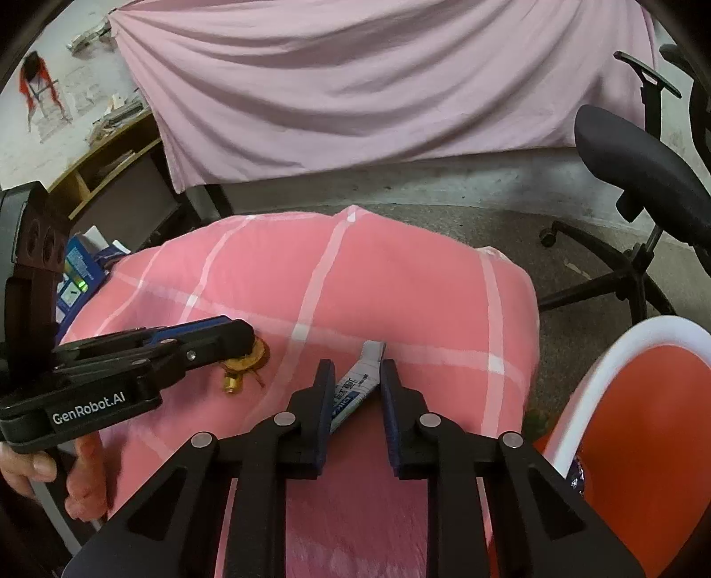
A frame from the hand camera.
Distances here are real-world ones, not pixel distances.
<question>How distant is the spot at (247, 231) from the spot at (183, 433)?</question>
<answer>A straight line from the spot at (183, 433) to the spot at (247, 231) would be 166 mm long.</answer>
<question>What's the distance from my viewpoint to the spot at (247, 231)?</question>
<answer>The photo places the spot at (247, 231) at a depth of 217 mm.</answer>
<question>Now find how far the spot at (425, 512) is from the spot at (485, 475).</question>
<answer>From the spot at (485, 475) to the spot at (425, 512) it is 34 mm.</answer>
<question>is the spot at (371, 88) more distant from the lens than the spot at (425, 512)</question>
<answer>Yes</answer>
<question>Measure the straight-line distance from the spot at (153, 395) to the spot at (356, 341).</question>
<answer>The real-world distance between the spot at (153, 395) and the spot at (356, 341) is approximately 98 mm.</answer>
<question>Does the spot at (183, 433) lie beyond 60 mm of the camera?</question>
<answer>Yes</answer>
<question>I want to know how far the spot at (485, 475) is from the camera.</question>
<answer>From the lens, the spot at (485, 475) is about 63 mm away.</answer>
